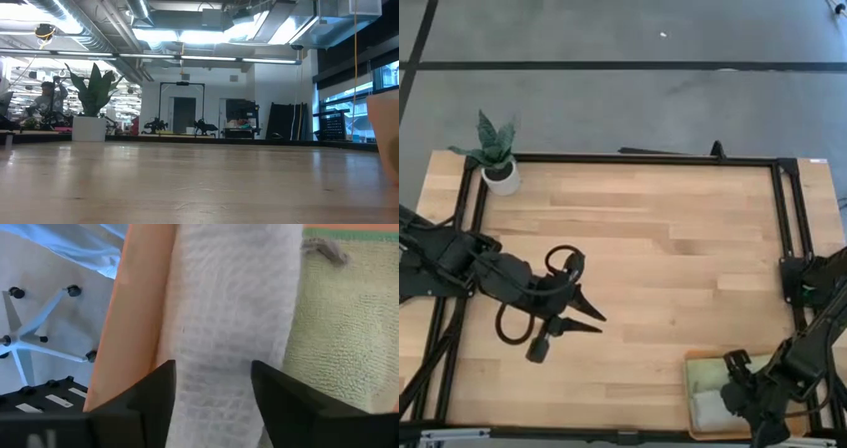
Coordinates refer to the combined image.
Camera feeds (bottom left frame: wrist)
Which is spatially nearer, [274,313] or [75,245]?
[274,313]

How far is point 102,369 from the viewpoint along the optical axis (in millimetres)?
113

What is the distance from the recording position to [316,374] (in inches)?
3.86

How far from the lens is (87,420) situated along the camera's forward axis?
3.4 centimetres

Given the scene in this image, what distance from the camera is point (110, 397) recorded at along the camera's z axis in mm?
122

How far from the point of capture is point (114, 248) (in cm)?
91.5

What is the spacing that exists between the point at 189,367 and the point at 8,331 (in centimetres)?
134.2

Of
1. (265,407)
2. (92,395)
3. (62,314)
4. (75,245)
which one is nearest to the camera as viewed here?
(265,407)

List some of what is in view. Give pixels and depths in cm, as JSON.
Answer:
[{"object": "orange wall", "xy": [135, 317], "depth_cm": 12.0}, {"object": "light grey roll", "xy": [230, 317], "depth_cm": 10.7}, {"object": "sage green roll", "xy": [340, 336], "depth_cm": 9.7}]

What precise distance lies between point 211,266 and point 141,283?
0.042 m

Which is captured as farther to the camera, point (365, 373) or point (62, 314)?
point (62, 314)

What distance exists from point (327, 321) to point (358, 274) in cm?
2.7

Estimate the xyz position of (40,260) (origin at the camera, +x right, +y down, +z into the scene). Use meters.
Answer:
(-0.915, -0.436, 1.139)

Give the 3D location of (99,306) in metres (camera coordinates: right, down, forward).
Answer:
(-0.536, -0.161, 1.066)

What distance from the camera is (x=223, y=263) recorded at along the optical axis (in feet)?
0.362

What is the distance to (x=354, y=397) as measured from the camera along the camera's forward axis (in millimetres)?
93

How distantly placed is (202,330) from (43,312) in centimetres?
121.0

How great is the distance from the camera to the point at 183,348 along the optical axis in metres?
0.117
